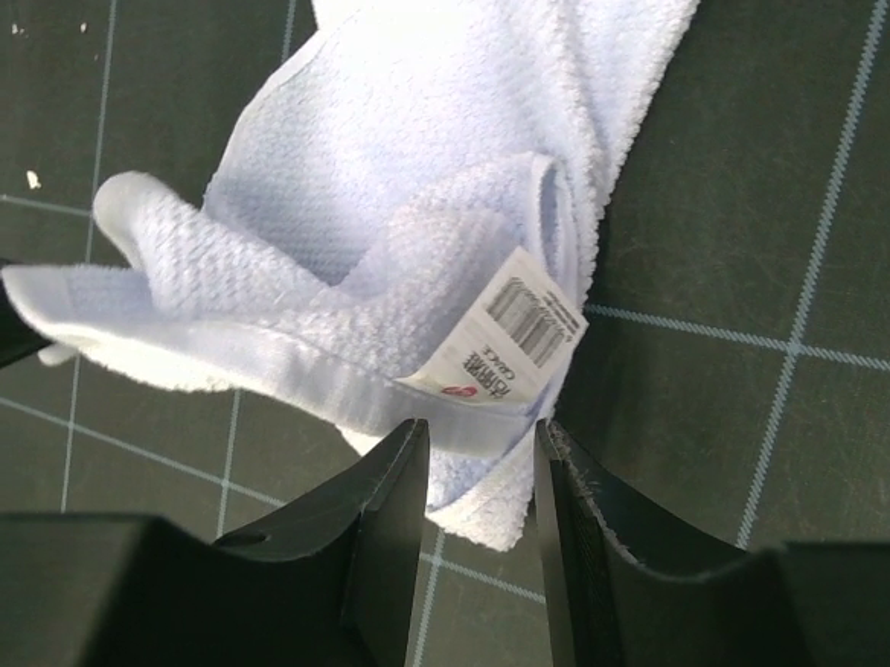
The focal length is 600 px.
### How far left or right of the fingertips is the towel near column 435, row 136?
left: 18 millimeters

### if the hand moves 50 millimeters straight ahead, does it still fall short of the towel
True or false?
true

